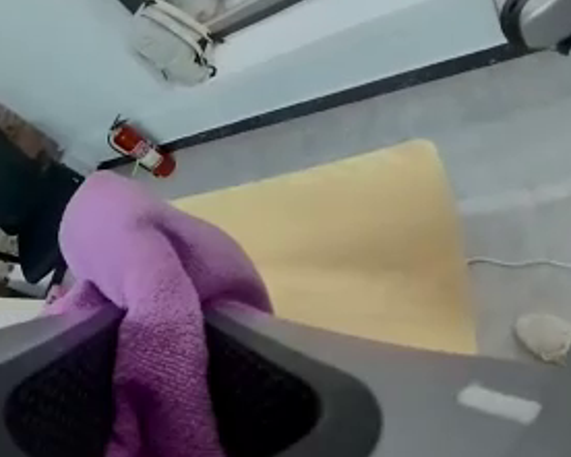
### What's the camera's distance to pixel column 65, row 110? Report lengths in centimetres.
140.8 centimetres

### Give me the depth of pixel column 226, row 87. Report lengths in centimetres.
130.3 centimetres

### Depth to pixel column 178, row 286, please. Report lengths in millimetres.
98 millimetres

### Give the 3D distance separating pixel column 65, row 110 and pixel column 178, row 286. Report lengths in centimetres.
191.3 centimetres

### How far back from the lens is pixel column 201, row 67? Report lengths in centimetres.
120.0 centimetres

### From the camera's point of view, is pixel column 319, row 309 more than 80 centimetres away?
No

